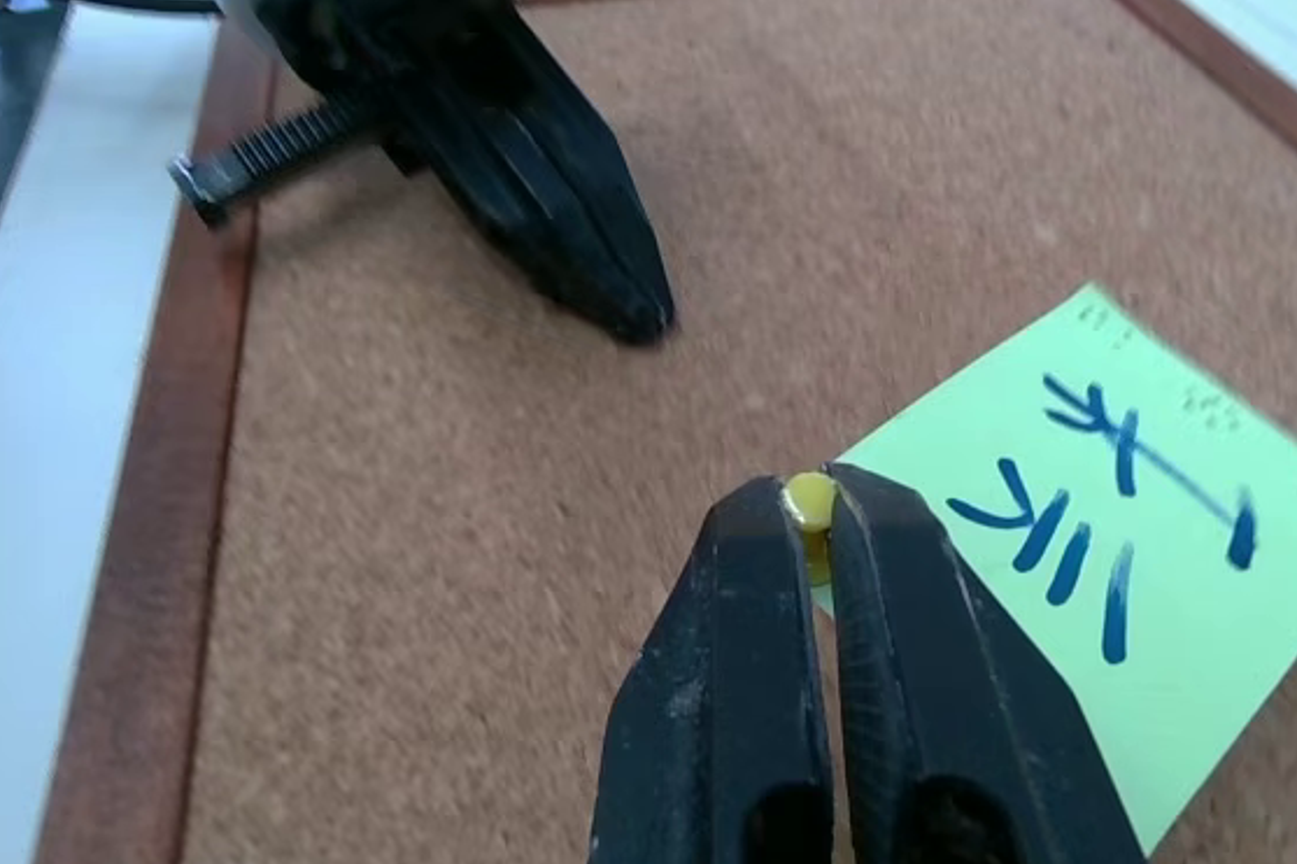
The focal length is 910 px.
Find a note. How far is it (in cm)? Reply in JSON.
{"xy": [1156, 532], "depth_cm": 14.3}
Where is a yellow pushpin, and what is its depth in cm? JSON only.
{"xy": [809, 492], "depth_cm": 9.6}
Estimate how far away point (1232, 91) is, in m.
0.257
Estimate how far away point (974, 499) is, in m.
0.145
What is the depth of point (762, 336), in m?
0.188
